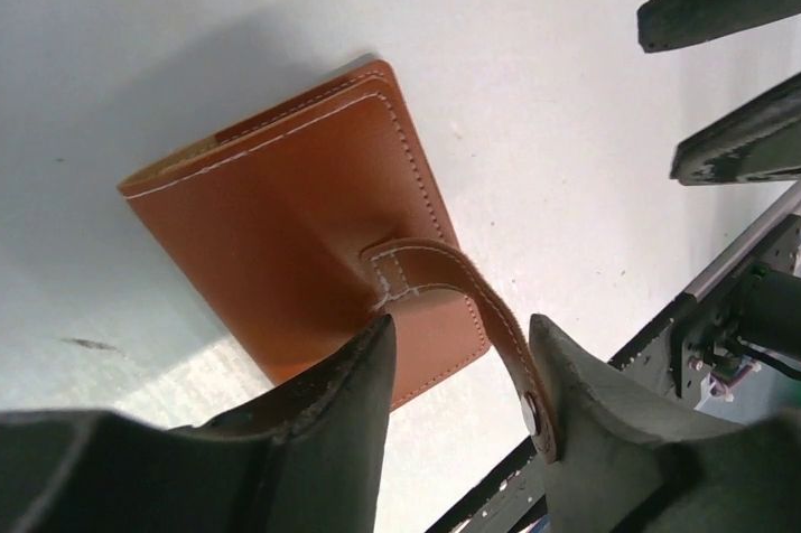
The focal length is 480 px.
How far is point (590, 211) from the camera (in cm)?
24.6
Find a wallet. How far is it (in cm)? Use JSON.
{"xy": [267, 205], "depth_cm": 11.7}
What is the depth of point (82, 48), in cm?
10.8
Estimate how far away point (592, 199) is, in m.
0.244
